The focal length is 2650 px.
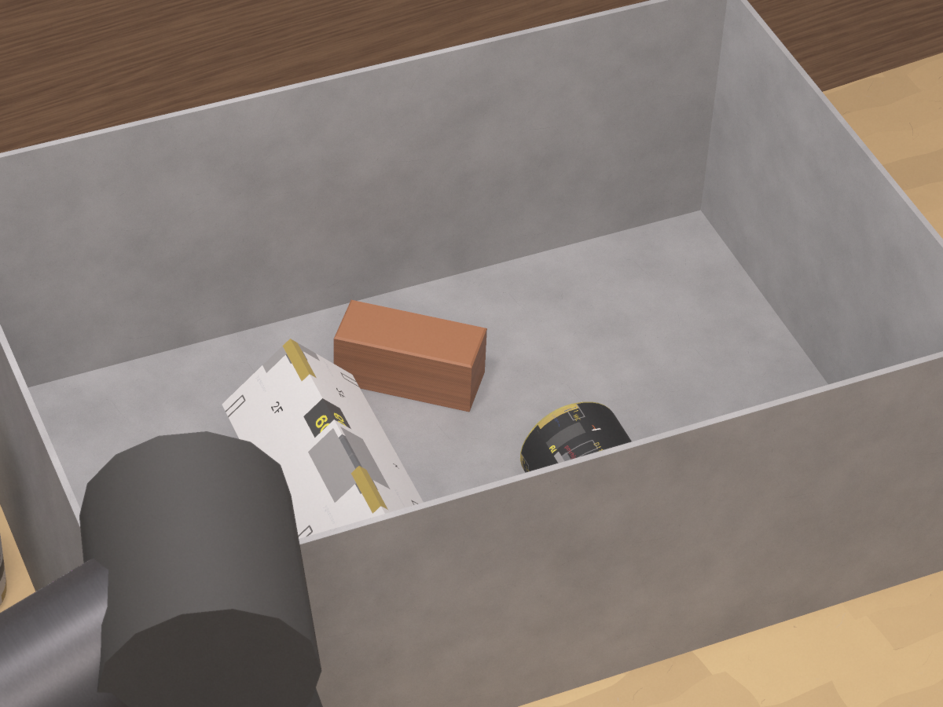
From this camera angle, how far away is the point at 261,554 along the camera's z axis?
50.92 inches

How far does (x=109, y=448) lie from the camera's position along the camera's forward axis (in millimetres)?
1880

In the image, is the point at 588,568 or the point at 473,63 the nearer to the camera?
the point at 588,568

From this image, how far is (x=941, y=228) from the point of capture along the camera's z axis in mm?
2085

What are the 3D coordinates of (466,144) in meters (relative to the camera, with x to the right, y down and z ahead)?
(-0.004, -0.152, 1.936)

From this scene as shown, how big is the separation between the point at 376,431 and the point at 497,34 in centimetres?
148.3

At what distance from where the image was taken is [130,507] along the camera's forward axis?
1.312 meters

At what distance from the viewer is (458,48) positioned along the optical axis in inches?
73.68

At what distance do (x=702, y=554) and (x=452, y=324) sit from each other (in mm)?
307

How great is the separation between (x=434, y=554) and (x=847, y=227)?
0.445m

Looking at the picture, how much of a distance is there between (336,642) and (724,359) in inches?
18.93

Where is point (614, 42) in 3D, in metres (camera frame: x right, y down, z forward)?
(0.104, -0.226, 1.927)

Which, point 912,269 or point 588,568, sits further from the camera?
point 912,269

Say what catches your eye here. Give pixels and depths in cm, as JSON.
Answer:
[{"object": "block", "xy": [411, 354], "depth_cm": 189.2}]

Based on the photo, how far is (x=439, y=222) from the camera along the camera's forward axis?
1.978 metres

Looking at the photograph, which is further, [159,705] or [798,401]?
[798,401]

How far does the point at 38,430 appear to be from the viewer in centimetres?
159.0

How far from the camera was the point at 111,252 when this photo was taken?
6.121 ft
